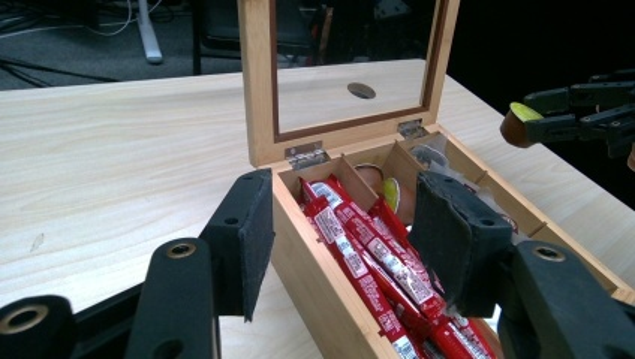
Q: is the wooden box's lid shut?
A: No, it's open.
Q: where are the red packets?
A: They're in a compartment of the wooden box, which sits on the table.
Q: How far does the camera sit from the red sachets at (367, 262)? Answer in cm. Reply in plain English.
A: Approximately 22.5 centimetres.
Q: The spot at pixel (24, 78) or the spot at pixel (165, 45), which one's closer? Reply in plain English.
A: Closer: the spot at pixel (24, 78)
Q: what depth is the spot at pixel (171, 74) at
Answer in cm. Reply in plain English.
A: 151.6 centimetres.
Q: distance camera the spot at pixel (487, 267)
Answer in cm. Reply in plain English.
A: Approximately 7.3 centimetres.
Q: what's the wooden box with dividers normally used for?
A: Storing and sorting small items.
